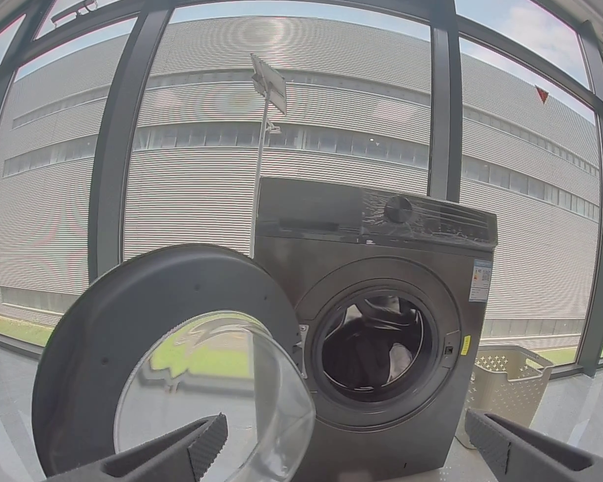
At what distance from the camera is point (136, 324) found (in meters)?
0.23

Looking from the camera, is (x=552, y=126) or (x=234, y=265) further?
(x=552, y=126)

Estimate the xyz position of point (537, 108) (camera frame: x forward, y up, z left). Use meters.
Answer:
(1.113, 0.907, -1.394)

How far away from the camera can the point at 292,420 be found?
36.1 cm

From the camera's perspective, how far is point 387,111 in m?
1.13

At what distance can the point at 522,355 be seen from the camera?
2.593 feet

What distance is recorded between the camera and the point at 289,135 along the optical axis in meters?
1.13

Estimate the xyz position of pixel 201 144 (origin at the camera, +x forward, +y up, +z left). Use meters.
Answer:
(1.138, 0.446, 0.457)

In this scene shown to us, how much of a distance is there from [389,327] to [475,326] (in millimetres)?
236

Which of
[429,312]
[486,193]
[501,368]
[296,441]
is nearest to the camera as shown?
[296,441]

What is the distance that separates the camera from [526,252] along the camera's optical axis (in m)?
1.10

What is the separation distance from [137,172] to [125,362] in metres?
1.20

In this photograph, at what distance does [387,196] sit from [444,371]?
480mm

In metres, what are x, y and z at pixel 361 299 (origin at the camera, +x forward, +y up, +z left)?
(0.544, -0.128, -0.132)

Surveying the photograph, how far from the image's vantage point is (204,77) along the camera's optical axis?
3.746 ft

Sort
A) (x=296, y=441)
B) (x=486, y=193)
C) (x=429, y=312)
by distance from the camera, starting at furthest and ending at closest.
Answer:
(x=486, y=193) → (x=429, y=312) → (x=296, y=441)

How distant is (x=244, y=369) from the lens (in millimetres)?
361

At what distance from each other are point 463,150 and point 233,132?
1084mm

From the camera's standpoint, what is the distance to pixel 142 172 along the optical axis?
3.748ft

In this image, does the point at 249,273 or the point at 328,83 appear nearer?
the point at 249,273

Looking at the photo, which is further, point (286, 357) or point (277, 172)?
point (277, 172)

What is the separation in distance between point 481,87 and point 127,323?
1.72 m

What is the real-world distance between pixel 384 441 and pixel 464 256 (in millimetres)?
546
